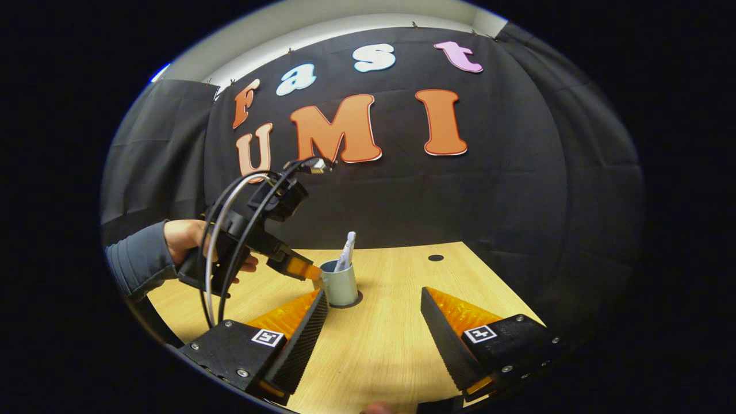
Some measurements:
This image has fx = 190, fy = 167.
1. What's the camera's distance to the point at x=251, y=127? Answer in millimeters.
705
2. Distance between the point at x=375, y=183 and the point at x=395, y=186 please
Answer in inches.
3.0
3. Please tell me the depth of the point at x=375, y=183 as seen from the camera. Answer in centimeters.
65.3
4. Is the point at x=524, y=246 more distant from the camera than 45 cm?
Yes
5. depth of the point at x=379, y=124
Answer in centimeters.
60.0
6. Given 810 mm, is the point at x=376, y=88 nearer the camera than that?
Yes
